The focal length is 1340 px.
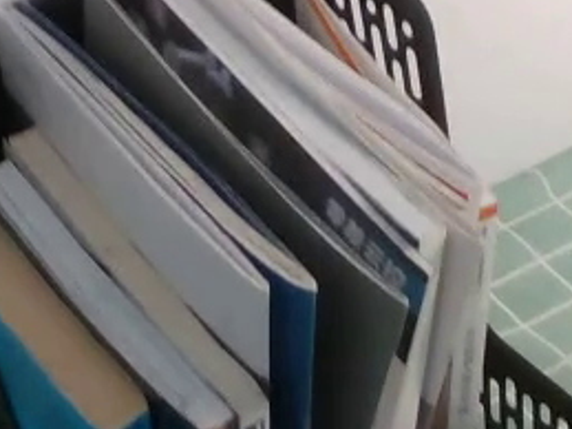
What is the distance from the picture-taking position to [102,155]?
51.7 centimetres

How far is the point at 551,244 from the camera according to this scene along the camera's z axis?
2.859 feet

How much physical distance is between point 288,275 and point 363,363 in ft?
0.178

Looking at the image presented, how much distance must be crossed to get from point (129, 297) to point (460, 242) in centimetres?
12.7

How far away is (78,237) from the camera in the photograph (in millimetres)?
529

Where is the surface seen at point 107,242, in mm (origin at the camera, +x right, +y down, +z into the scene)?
(-69, 11, 524)

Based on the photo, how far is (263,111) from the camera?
493 millimetres

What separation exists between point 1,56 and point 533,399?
30.8 cm

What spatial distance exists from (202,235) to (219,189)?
0.025 meters

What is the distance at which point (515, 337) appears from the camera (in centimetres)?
81.1

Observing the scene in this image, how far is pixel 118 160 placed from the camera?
19.86 inches

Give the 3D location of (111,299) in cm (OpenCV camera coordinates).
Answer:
(-6.5, 3.2, 50.2)

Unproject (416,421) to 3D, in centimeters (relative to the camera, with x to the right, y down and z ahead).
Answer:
(5.1, 8.1, 52.1)

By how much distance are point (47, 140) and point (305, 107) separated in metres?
0.122

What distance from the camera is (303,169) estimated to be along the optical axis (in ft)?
1.577

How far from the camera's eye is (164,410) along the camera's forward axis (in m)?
0.470

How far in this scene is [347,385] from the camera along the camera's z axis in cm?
49.3
